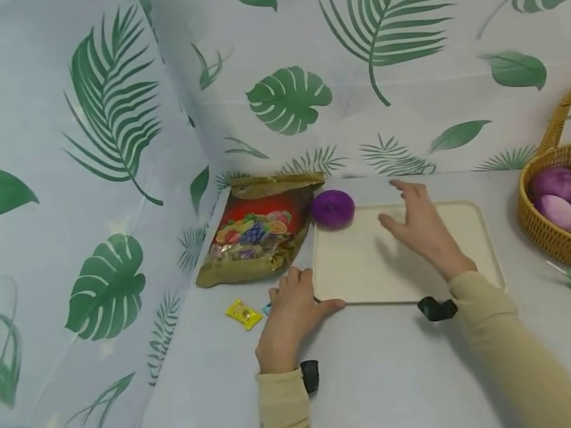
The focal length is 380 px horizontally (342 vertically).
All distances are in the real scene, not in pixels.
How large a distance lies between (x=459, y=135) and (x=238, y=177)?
45.9 cm

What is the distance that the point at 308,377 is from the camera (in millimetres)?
533

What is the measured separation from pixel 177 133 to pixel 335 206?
0.966ft

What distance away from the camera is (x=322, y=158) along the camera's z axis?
0.765 meters

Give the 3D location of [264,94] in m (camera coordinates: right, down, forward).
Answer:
(-0.035, -0.219, 0.623)

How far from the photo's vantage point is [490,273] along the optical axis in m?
0.591

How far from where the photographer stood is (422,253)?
511 millimetres

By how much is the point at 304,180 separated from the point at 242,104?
20.5 centimetres

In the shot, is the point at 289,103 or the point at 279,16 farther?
the point at 289,103

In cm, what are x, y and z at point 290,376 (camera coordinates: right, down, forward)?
(0.7, 22.2, 47.8)

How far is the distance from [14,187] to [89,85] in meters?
0.160

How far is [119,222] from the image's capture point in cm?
48.4

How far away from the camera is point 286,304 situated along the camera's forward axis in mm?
540

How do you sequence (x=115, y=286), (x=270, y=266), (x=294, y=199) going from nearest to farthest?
1. (x=115, y=286)
2. (x=270, y=266)
3. (x=294, y=199)

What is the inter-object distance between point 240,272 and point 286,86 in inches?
14.01

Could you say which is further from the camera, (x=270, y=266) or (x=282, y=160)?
(x=282, y=160)

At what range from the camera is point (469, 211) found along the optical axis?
0.676 meters

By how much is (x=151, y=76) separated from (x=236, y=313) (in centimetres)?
42.1

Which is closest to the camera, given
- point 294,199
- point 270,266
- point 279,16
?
point 279,16

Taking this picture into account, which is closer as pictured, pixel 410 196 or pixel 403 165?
pixel 410 196

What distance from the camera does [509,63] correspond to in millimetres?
514

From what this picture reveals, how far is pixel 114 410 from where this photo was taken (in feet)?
1.672

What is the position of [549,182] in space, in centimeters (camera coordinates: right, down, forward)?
(44.1, -5.8, 60.9)
